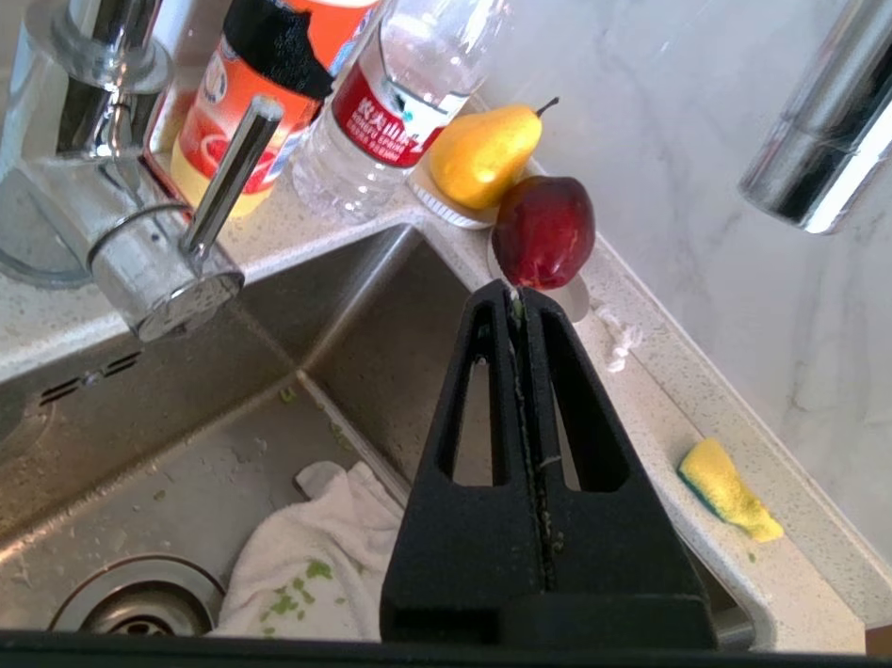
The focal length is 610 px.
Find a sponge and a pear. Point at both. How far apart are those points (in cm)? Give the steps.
Sponge: pixel (728, 489), depth ~ 47.7 cm
Pear: pixel (482, 151), depth ~ 46.2 cm
Offset across the image ~ 32.7 cm
Depth offset = 47.7 - 46.2 = 1.5 cm
Distance = sqrt(offset across the image**2 + depth offset**2) = sqrt(32.7**2 + 1.5**2) = 32.7 cm
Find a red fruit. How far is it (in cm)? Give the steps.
Pixel: (543, 231)
Edges: (491, 233), (595, 233)
Apparent size = 595 - 491 = 104 px
Real size ~ 8.0 cm
Distance from the camera = focal length * real size / apparent size = 610 * 8.0 / 104 = 46.9 cm
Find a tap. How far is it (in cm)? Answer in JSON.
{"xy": [133, 246], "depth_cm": 21.0}
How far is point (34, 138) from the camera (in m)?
0.21
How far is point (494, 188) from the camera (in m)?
0.48
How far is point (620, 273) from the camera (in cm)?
52.7
